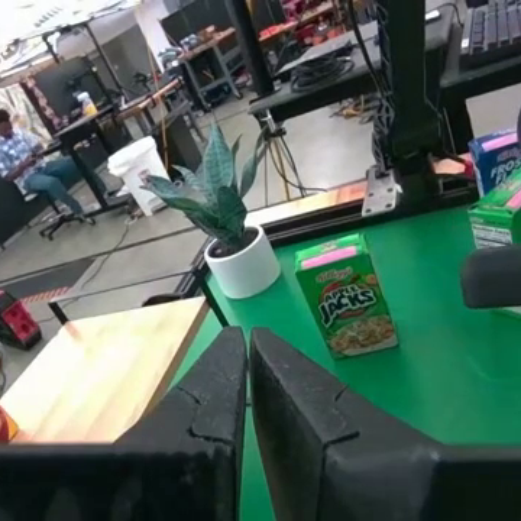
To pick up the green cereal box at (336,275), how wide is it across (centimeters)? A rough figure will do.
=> 7 cm
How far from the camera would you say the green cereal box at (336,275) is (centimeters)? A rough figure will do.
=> 46 cm
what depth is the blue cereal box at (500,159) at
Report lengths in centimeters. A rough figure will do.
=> 50 cm
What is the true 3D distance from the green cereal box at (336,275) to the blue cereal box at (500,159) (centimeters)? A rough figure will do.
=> 23 cm
